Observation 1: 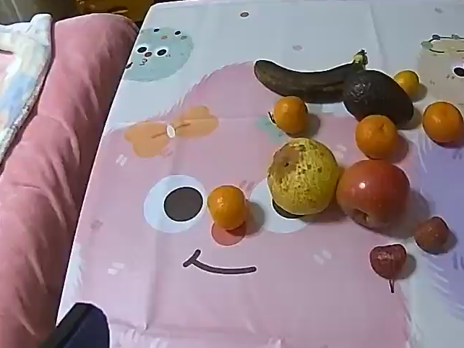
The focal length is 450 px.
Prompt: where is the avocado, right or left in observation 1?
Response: Right

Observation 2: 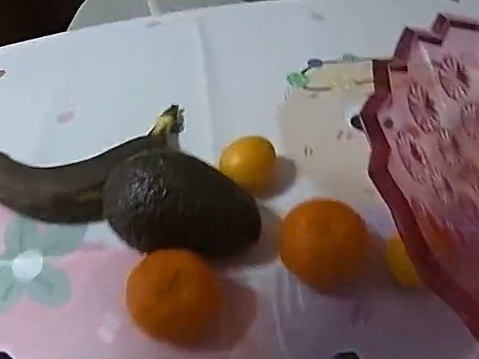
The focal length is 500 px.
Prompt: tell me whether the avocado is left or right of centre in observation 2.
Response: Left

